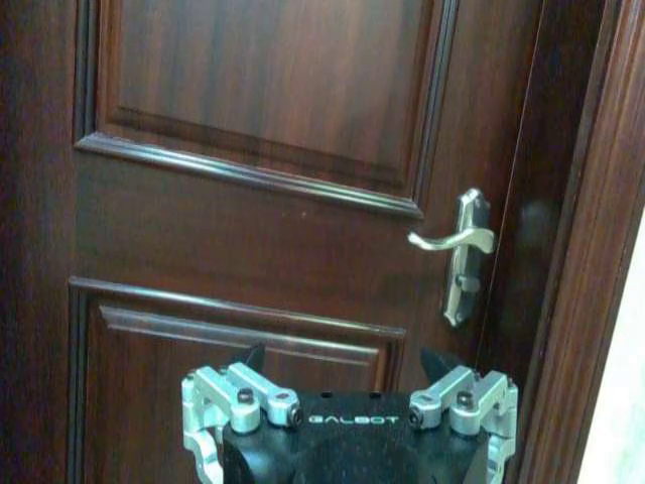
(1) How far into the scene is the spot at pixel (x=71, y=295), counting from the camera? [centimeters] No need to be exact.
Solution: Depth: 45 centimeters.
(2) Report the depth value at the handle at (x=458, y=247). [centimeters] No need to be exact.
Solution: About 47 centimeters from the camera.
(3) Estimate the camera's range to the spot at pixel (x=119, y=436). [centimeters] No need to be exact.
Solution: Roughly 48 centimeters.
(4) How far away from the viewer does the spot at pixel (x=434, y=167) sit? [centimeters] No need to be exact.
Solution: 48 centimeters or so.
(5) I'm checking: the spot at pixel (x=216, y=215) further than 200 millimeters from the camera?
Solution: Yep
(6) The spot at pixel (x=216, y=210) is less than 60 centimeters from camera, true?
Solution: Yep
